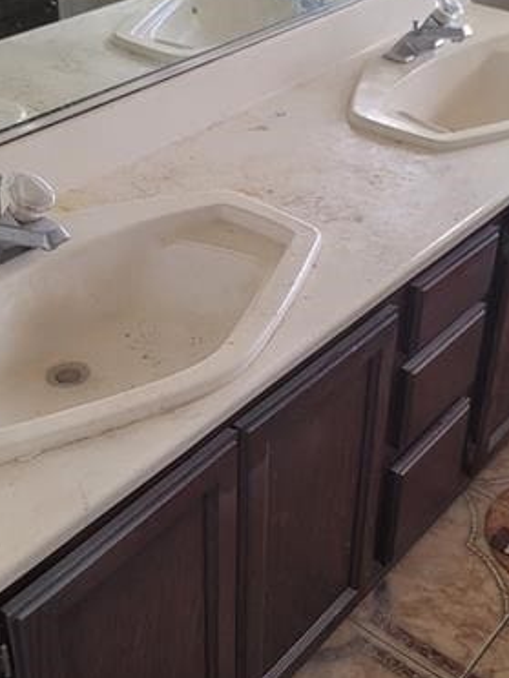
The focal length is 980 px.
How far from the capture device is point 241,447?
1.13m

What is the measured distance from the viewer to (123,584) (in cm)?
105

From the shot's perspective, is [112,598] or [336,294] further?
[336,294]

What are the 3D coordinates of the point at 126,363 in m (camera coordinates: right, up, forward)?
(-0.17, -0.03, 1.31)

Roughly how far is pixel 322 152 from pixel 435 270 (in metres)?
0.34

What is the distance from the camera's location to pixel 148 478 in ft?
3.32

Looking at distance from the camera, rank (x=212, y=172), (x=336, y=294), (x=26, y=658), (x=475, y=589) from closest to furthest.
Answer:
(x=26, y=658) → (x=336, y=294) → (x=212, y=172) → (x=475, y=589)

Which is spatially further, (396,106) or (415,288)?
(396,106)

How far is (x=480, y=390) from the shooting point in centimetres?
181

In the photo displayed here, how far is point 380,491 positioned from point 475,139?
619mm

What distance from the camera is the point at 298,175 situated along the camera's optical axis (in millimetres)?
1564

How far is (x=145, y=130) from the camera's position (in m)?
1.58

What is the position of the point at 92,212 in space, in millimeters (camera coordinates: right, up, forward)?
(-228, 178, 1378)

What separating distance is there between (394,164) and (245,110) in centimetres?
31

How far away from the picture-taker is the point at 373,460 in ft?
4.88

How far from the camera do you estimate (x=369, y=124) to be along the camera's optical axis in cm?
171

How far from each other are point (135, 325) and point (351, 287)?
305 mm

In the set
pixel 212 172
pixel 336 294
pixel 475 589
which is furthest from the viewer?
pixel 475 589

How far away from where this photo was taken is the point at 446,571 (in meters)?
1.90

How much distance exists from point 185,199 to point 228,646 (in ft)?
2.03

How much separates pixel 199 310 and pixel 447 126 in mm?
914

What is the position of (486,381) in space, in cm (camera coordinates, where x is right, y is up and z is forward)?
(42, -8, 180)

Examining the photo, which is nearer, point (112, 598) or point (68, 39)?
point (112, 598)
